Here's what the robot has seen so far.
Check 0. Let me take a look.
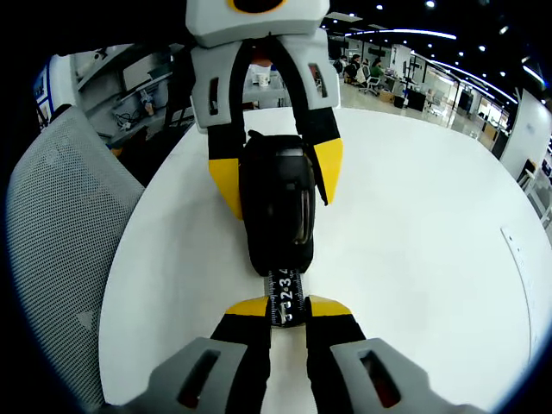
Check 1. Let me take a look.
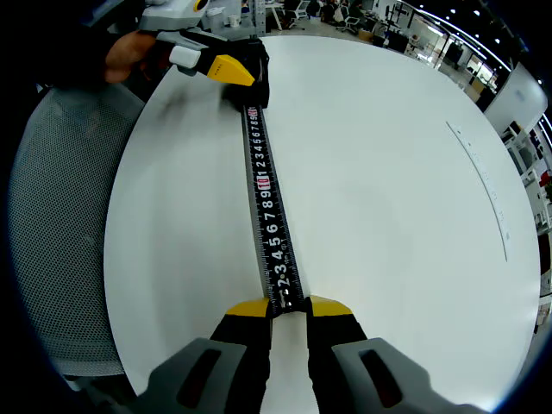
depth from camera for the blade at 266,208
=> approx. 139 millimetres
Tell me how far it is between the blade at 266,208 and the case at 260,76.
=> approx. 148 millimetres
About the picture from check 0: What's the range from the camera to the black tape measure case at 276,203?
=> approx. 103 millimetres
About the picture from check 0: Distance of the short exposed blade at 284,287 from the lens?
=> approx. 117 millimetres
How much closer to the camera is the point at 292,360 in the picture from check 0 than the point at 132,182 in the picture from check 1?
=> 71 millimetres
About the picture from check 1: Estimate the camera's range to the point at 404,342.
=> approx. 106 millimetres
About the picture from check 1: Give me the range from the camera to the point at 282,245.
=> approx. 130 millimetres
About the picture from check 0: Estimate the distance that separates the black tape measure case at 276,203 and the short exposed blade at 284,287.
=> approx. 58 millimetres
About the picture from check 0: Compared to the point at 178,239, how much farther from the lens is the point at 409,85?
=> approx. 2751 millimetres
